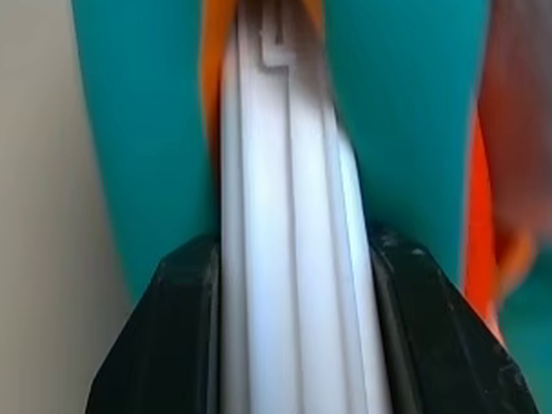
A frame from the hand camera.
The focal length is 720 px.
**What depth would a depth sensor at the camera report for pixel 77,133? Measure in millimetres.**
374

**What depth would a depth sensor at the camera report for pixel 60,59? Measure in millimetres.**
405

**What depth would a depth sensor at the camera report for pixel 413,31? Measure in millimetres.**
116

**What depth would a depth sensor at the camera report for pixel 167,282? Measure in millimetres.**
101

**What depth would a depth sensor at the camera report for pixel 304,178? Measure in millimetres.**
111

